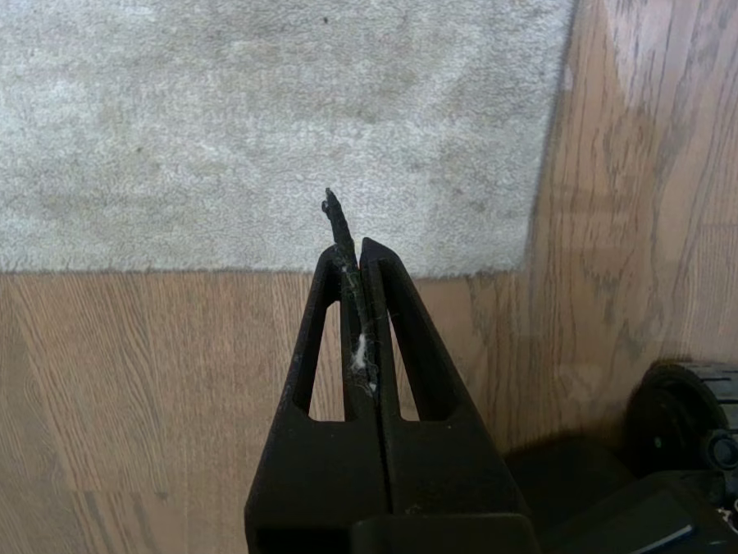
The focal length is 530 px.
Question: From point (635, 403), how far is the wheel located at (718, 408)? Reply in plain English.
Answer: The Euclidean distance from point (635, 403) to the wheel located at (718, 408) measures 10.9cm.

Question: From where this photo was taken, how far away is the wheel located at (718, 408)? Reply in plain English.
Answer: The distance between the lens and the wheel located at (718, 408) is 44.9cm.

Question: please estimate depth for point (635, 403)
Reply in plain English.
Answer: Relative to the camera, point (635, 403) sits at a depth of 55.6cm.

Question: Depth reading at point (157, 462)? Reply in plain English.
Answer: In this image, the depth of point (157, 462) is roughly 56.3cm.

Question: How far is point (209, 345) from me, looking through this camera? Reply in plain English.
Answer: Point (209, 345) has a depth from the camera of 50.7cm.

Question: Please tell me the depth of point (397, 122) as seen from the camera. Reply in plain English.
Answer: Along the camera's viewing axis, point (397, 122) is 42.4cm out.

